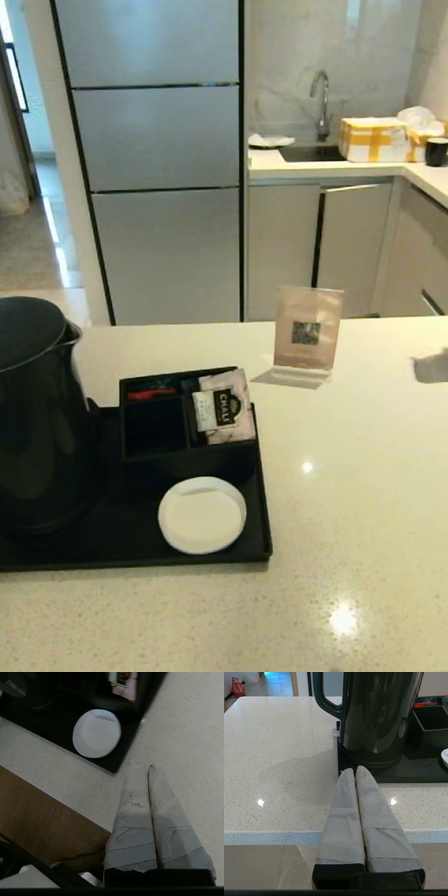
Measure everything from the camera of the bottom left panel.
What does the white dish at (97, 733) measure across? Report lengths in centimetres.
Around 10.2 cm, I'd say.

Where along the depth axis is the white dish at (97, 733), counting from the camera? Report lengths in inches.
Maybe 16.3 in.

